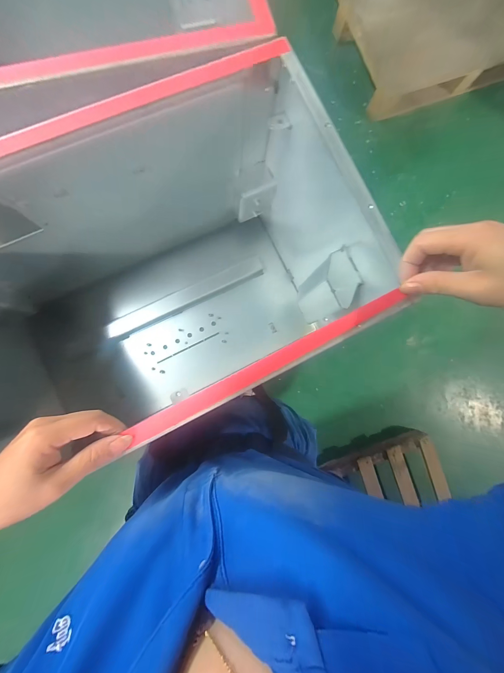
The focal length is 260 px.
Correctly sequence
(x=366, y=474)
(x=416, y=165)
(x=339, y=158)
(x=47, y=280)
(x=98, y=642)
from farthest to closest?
(x=416, y=165) → (x=366, y=474) → (x=47, y=280) → (x=339, y=158) → (x=98, y=642)

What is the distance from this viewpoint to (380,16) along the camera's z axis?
4.431ft

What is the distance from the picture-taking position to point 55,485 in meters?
0.183

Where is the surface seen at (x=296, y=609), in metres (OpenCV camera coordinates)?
(0.026, 0.157, 0.147)

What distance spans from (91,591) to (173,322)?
0.414 meters

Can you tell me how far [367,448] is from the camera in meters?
1.297

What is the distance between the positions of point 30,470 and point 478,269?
35.0 centimetres

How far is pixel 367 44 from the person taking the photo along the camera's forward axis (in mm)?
1394

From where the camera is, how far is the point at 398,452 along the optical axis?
1.191 m

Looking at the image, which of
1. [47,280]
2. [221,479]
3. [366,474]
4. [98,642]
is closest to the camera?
[98,642]

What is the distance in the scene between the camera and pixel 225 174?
41.7 cm

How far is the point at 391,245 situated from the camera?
25.9cm

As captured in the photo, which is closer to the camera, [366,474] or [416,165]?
[366,474]

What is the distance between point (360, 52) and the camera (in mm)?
1368

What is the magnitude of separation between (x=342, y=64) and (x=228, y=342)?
1822mm

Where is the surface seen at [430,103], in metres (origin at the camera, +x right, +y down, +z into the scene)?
(1.008, -1.316, 1.449)

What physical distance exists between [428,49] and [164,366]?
7.234 ft

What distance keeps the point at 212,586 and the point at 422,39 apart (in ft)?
7.802

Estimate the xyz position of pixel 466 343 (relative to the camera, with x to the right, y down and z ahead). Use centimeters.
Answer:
(111.3, 3.5, 132.8)

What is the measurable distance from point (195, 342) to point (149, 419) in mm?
321

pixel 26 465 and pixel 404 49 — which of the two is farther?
pixel 404 49

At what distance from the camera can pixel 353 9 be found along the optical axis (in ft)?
4.407

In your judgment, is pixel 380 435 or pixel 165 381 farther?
pixel 380 435
